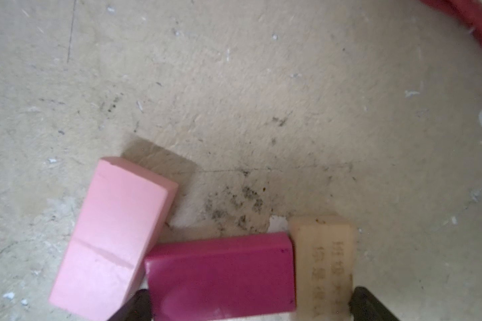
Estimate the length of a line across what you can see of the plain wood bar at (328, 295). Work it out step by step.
True size ≈ 2.4 cm
Edges: (296, 297), (351, 295)
Size in pixels = √((351 − 296)² + (297 − 295)²) = 55 px
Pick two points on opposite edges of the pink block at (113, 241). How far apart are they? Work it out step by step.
True size ≈ 2.9 cm
Edges: (74, 227), (145, 254)
Size in pixels = √((145 − 74)² + (254 − 227)²) = 76 px
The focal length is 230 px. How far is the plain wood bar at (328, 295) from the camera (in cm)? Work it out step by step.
Distance = focal length × true size ÷ size in pixels = 230 × 2.4 ÷ 55 = 10.0 cm
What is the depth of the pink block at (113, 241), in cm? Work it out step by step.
Distance = focal length × true size ÷ size in pixels = 230 × 2.9 ÷ 76 = 8.8 cm
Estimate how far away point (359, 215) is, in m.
0.11
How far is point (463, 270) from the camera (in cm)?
11.3
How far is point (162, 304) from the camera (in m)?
0.09
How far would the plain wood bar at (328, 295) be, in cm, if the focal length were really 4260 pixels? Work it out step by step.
Distance = focal length × true size ÷ size in pixels = 4260 × 2.4 ÷ 55 = 185.9 cm
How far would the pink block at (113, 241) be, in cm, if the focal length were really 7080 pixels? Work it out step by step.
Distance = focal length × true size ÷ size in pixels = 7080 × 2.9 ÷ 76 = 270.2 cm
